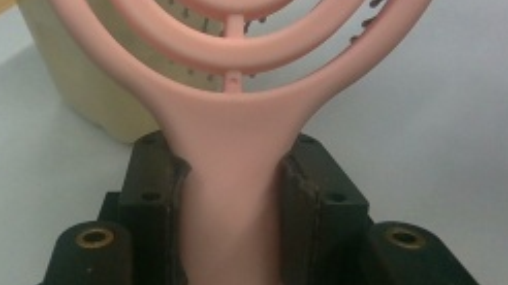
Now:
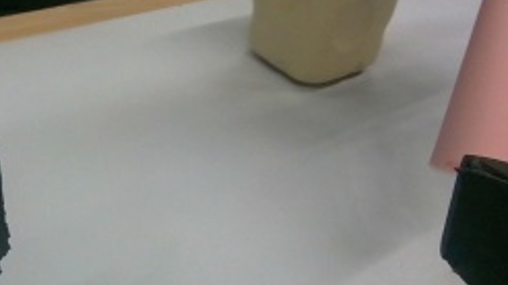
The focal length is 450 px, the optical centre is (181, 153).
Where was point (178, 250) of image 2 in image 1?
out of view
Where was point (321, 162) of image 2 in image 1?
hidden
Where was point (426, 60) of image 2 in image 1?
hidden
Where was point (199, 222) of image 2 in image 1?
out of view
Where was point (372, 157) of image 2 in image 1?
hidden
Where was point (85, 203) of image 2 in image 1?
out of view
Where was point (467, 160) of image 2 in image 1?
on the gripper
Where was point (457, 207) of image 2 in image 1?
on the gripper
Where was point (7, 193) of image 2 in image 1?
out of view
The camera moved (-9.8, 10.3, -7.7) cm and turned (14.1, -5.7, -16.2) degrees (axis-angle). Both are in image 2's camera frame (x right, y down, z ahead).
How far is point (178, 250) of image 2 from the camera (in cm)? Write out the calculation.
Match in image 1: out of view, so can't triangulate
Estimated depth ≈ 21.7 cm
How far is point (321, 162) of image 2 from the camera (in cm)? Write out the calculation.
Match in image 1: hidden, so can't triangulate
Estimated depth ≈ 26.9 cm
